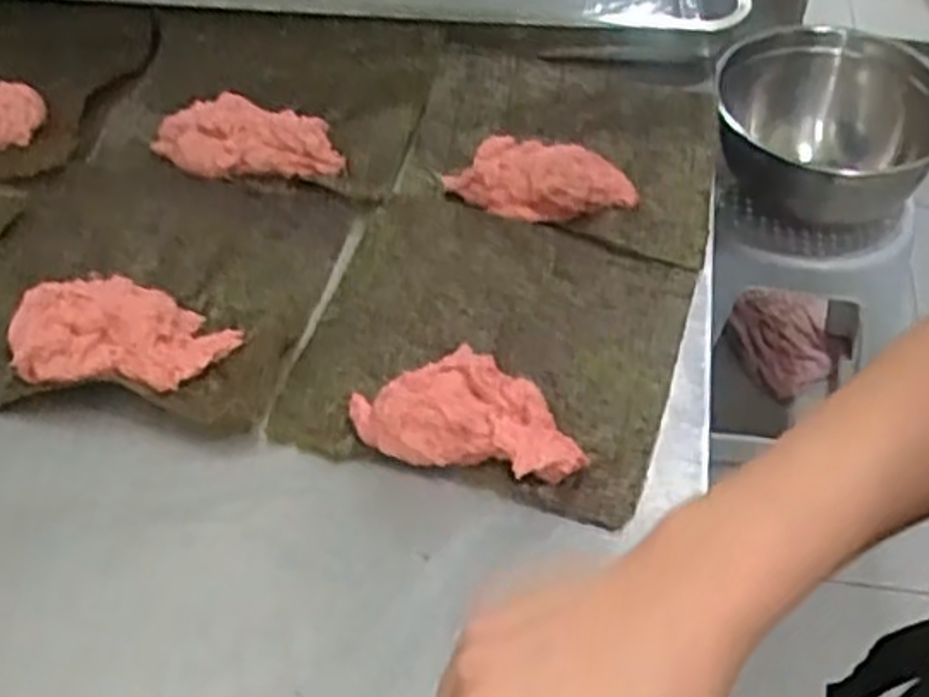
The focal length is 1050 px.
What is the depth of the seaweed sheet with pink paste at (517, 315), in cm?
58.2
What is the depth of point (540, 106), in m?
0.707
